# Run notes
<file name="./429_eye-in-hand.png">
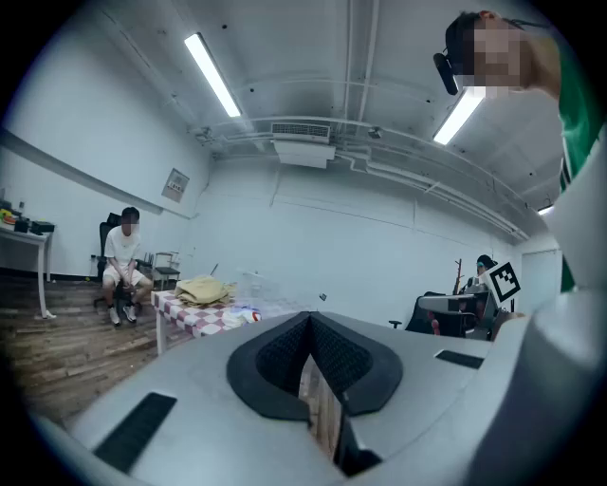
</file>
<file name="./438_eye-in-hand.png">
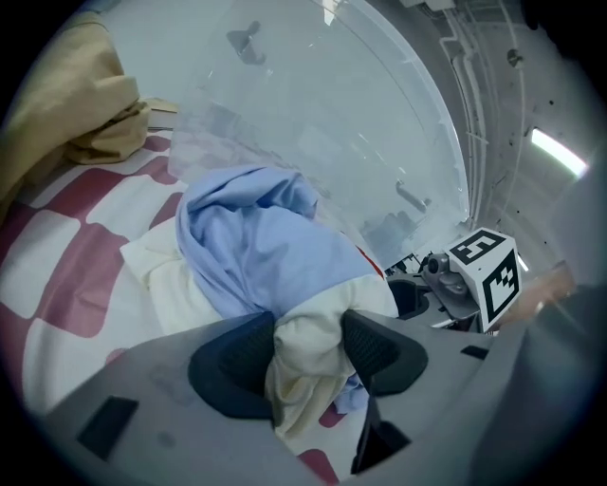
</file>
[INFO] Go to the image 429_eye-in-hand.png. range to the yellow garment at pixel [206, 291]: 80 centimeters
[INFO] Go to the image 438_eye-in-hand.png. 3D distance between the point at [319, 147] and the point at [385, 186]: 32 centimeters
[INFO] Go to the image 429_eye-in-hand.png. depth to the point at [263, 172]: 268 centimeters
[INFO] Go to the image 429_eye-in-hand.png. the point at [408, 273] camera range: 208 centimeters
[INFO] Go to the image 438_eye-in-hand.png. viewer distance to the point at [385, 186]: 55 centimeters
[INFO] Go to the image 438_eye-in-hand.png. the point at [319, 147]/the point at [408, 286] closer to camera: The point at [408, 286]
